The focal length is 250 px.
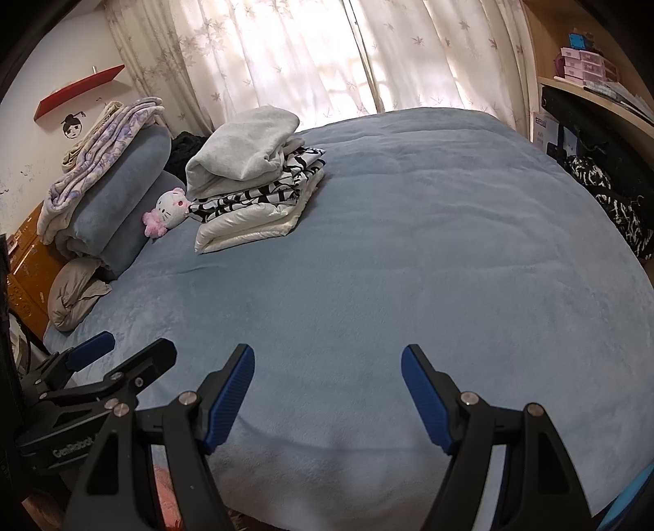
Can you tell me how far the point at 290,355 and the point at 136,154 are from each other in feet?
3.354

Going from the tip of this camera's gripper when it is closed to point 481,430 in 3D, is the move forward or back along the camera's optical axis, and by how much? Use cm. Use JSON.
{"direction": "back", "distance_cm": 7.2}

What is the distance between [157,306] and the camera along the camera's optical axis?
0.470 meters

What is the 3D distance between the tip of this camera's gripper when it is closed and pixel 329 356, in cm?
16.6

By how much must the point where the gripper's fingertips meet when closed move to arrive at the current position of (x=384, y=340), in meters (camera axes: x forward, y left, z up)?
(0.150, -0.063, -0.033)

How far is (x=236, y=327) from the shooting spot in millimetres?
361

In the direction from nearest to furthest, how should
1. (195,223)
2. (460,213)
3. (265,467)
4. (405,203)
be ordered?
1. (265,467)
2. (460,213)
3. (405,203)
4. (195,223)

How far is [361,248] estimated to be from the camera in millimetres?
403

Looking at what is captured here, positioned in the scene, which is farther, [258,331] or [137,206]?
[137,206]

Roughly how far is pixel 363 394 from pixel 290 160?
1.725ft

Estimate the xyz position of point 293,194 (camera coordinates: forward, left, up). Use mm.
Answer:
(512, 75, 185)

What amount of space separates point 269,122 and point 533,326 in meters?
0.696

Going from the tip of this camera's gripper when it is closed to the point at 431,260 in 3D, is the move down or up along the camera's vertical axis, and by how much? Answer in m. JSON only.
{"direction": "up", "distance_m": 0.066}

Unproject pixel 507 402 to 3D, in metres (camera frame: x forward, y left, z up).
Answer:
(0.183, -0.180, -0.123)

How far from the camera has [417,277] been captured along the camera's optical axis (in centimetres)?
32.9

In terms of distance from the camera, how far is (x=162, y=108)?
0.708 metres

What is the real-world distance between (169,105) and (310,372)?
1.887 metres

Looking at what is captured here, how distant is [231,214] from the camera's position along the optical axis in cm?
52.2

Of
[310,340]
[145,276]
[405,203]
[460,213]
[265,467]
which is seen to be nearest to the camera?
[265,467]

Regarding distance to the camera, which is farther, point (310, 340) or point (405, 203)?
point (405, 203)

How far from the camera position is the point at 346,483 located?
180 millimetres

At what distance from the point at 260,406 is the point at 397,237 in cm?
32.0

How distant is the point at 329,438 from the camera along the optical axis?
218 mm

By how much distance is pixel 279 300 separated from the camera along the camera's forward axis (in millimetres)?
376

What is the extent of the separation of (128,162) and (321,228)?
2.869 feet

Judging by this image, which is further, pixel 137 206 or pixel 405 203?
pixel 137 206

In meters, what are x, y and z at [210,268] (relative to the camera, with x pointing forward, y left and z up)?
(0.505, 0.256, 0.028)
